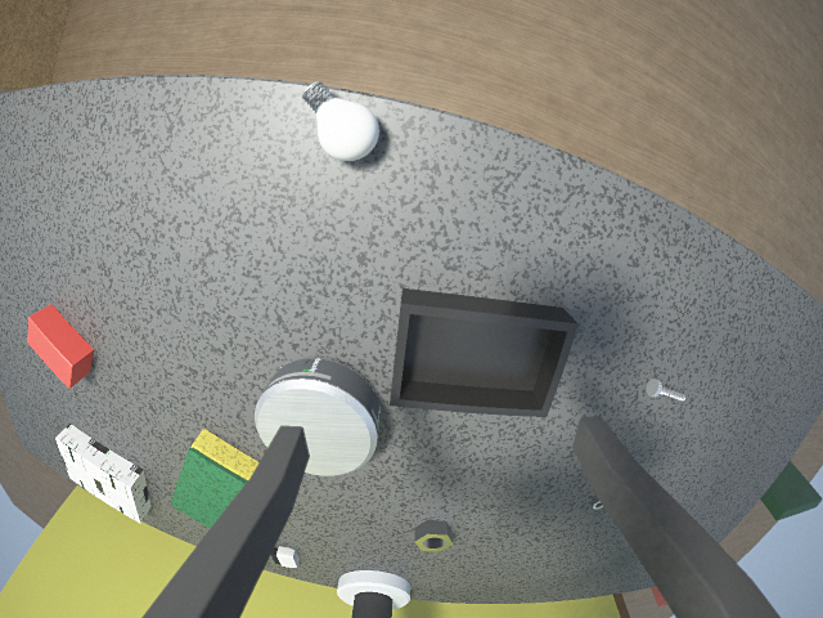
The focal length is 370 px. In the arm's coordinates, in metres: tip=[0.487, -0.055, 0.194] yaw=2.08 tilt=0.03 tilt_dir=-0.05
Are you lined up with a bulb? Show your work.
Bulb: pixel (342, 124)
Going straight down, the gripper lands at: (433, 315)
Error right in the picture ≈ -0.045 m
Error up in the picture ≈ 0.111 m
Picture right, in the arm's axes = (cos(yaw), sin(yaw)) = (cos(2.08), sin(2.08)) = (-0.487, 0.873)
Picture up, in the arm's axes = (-sin(yaw), cos(yaw)) = (-0.873, -0.487)
Move = error right * picture right + error up * picture up = -0.045 * (-0.487, 0.873) + 0.111 * (-0.873, -0.487) = (-0.075, -0.093) m
Goal = tip + move = (0.487, -0.055) + (-0.075, -0.093) = (0.412, -0.148) m
Distance to move = sqrt((-0.075)^2 + (-0.093)^2) = 0.119 m
Lined up (within 0.02 m)? 0.119 >= 0.02, so no
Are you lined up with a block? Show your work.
Block: pixel (59, 345)
Going straight down, the gripper lands at: (433, 315)
Error right in the picture ≈ -0.323 m
Error up in the picture ≈ -0.018 m
Picture right, in the arm's axes = (cos(yaw), sin(yaw)) = (cos(2.08), sin(2.08)) = (-0.487, 0.873)
Picture up, in the arm's axes = (-sin(yaw), cos(yaw)) = (-0.873, -0.487)
Move = error right * picture right + error up * picture up = -0.323 * (-0.487, 0.873) + (-0.018) * (-0.873, -0.487) = (0.173, -0.273) m
Goal = tip + move = (0.487, -0.055) + (0.173, -0.273) = (0.660, -0.328) m
Distance to move = sqrt(0.173^2 + (-0.273)^2) = 0.323 m
Lined up (within 0.02 m)? 0.323 >= 0.02, so no
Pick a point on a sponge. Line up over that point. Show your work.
Sponge: pixel (211, 478)
Going straight down, the gripper lands at: (433, 315)
Error right in the picture ≈ -0.183 m
Error up in the picture ≈ -0.136 m
Picture right, in the arm's axes = (cos(yaw), sin(yaw)) = (cos(2.08), sin(2.08)) = (-0.487, 0.873)
Picture up, in the arm's axes = (-sin(yaw), cos(yaw)) = (-0.873, -0.487)
Move = error right * picture right + error up * picture up = -0.183 * (-0.487, 0.873) + (-0.136) * (-0.873, -0.487) = (0.208, -0.094) m
Goal = tip + move = (0.487, -0.055) + (0.208, -0.094) = (0.695, -0.149) m
Distance to move = sqrt(0.208^2 + (-0.094)^2) = 0.228 m
Lined up to begin with (within 0.02 m)? 0.228 >= 0.02, so no
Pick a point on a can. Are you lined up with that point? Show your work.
Can: pixel (323, 413)
Going straight down, the gripper lands at: (433, 315)
Error right in the picture ≈ -0.069 m
Error up in the picture ≈ -0.053 m
Picture right, in the arm's axes = (cos(yaw), sin(yaw)) = (cos(2.08), sin(2.08)) = (-0.487, 0.873)
Picture up, in the arm's axes = (-sin(yaw), cos(yaw)) = (-0.873, -0.487)
Move = error right * picture right + error up * picture up = -0.069 * (-0.487, 0.873) + (-0.053) * (-0.873, -0.487) = (0.080, -0.034) m
Goal = tip + move = (0.487, -0.055) + (0.080, -0.034) = (0.567, -0.089) m
Distance to move = sqrt(0.080^2 + (-0.034)^2) = 0.087 m
Lined up (within 0.02 m)? 0.087 >= 0.02, so no
